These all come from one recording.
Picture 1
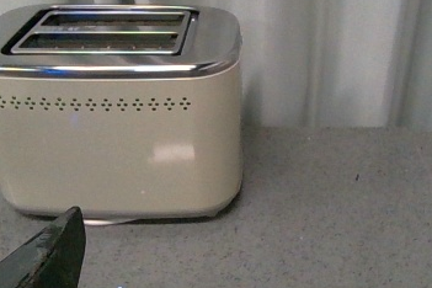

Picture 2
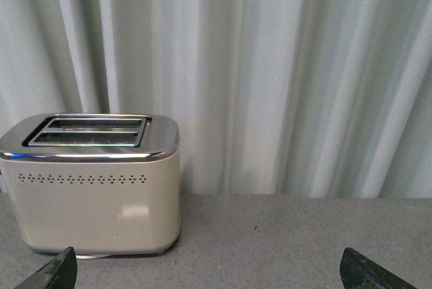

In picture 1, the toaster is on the left.
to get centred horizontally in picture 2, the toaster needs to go right.
